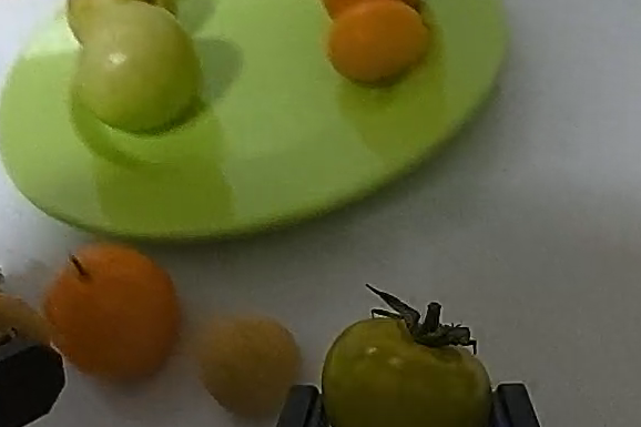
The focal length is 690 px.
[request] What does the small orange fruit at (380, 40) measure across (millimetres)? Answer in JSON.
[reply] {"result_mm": 39}
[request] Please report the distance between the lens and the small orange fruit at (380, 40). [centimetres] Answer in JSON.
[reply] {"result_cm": 24.9}
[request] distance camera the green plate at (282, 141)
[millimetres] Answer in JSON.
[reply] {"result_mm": 250}
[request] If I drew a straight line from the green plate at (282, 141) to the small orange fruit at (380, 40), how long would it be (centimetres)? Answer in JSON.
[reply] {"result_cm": 5.3}
